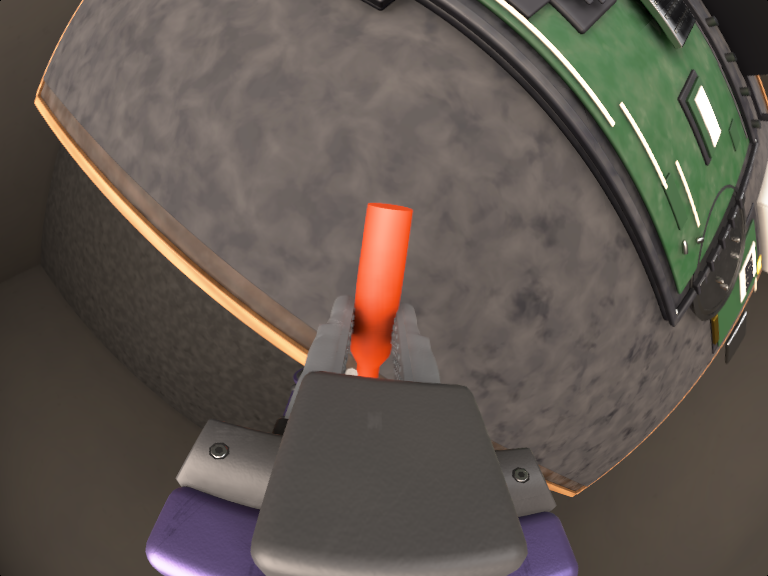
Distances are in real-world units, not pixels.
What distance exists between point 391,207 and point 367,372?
0.095 m

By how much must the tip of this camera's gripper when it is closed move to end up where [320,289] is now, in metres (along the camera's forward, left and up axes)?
(0.158, 0.067, 0.012)

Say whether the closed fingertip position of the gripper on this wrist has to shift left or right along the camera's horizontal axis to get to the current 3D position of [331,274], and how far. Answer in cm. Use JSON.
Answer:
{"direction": "left", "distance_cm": 5.3}

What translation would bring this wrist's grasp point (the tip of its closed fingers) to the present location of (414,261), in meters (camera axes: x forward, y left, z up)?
(0.147, -0.040, 0.043)

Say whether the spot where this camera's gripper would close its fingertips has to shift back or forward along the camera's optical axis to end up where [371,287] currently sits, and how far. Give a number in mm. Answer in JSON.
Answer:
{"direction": "back", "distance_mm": 28}

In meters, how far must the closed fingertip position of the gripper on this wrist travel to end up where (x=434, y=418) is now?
0.128

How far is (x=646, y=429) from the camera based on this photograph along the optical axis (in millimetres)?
479

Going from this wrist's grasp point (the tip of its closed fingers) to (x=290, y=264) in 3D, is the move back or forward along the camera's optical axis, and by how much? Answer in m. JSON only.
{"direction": "forward", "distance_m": 0.147}

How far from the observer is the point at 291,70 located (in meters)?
0.236

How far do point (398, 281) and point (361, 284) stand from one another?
0.061 ft

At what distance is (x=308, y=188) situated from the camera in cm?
28.5

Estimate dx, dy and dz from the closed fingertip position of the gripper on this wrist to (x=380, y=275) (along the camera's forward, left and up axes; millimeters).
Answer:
(-31, -4, 20)

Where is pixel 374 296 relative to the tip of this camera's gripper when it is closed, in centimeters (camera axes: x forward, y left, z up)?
(-2.7, -0.1, 1.0)

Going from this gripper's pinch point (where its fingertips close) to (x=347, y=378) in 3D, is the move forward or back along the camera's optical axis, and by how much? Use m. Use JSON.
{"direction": "back", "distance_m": 0.120}

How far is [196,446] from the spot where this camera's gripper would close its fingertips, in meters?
0.128

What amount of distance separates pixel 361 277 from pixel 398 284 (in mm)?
19

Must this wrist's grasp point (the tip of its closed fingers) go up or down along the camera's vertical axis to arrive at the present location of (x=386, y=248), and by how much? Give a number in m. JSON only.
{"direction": "up", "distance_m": 0.032}

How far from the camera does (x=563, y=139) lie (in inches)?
10.31

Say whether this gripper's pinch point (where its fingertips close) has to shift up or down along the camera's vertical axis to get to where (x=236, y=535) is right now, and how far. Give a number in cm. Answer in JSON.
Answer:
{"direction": "down", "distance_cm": 2.8}

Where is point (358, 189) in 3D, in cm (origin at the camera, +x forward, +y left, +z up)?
(28.7, 2.6, 10.2)
